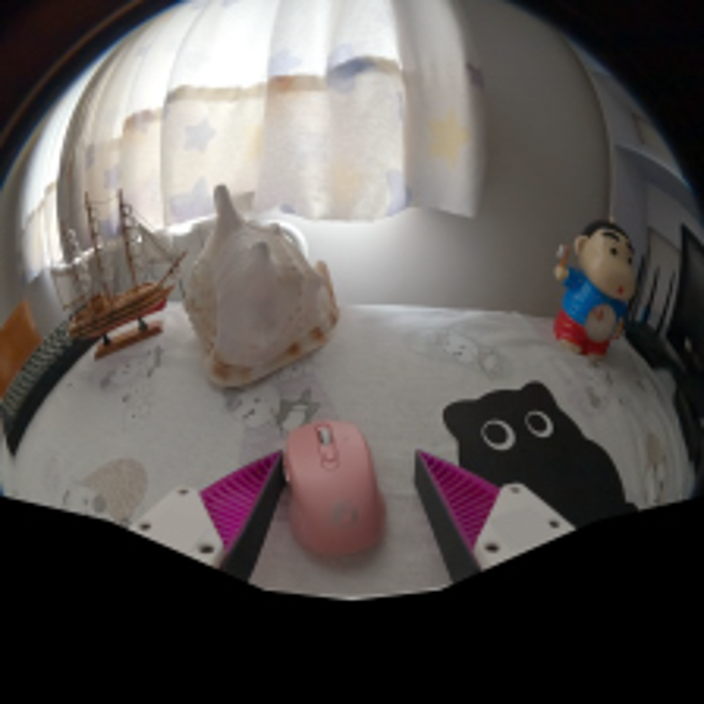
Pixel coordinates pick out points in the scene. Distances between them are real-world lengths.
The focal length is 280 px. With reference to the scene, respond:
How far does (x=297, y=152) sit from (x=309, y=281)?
29.7cm

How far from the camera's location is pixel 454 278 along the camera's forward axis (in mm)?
615

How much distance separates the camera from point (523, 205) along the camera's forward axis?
48.1 centimetres

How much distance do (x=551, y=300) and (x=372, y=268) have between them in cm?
51.2

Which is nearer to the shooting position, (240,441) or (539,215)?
(240,441)

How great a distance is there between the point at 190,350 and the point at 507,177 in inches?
27.29

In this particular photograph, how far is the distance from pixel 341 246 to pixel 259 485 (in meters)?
0.567

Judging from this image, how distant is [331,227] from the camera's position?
1.858ft

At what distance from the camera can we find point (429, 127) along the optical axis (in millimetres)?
397

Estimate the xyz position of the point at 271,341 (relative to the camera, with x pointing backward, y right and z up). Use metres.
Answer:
(-0.258, -0.078, 0.010)

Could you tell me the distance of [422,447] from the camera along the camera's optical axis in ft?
0.711

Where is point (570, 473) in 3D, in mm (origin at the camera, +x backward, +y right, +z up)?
(-176, 208, -117)

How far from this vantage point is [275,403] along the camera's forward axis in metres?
0.249

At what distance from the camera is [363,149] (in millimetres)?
346

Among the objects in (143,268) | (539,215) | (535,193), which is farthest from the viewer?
(539,215)

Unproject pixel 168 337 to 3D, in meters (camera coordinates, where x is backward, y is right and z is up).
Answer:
(-0.326, -0.261, 0.018)

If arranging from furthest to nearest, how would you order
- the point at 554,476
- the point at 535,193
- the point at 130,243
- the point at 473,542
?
the point at 535,193 > the point at 130,243 > the point at 554,476 > the point at 473,542

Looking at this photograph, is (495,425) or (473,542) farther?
(495,425)

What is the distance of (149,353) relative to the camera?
297 millimetres

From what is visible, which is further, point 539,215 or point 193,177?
point 539,215

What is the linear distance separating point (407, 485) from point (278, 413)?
0.129m

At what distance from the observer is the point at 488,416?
241 mm

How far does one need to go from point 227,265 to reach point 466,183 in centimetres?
44.2
